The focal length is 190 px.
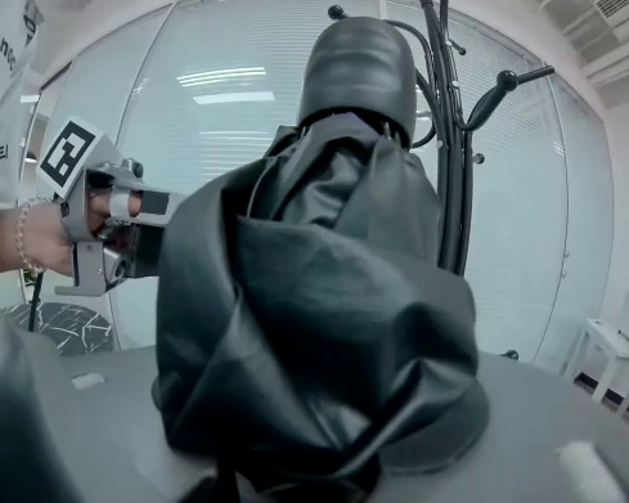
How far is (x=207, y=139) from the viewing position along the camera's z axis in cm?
57.6

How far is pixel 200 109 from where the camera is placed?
574 millimetres

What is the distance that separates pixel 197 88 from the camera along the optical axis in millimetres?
571

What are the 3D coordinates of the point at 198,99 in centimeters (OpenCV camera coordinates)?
(-46.3, -58.5, 57.2)

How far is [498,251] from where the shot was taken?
547 mm

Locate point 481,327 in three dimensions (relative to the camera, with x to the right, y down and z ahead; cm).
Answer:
(62.4, 29.9, 57.4)

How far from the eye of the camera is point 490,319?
567mm

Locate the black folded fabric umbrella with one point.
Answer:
(323,284)

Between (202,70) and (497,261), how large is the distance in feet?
4.626

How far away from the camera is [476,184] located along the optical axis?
0.541 meters

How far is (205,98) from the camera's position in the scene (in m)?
0.568

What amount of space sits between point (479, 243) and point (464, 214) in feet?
1.568

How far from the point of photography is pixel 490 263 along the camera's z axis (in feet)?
1.827

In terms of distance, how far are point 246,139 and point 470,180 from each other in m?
0.625

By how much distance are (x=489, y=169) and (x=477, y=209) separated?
16.8 cm
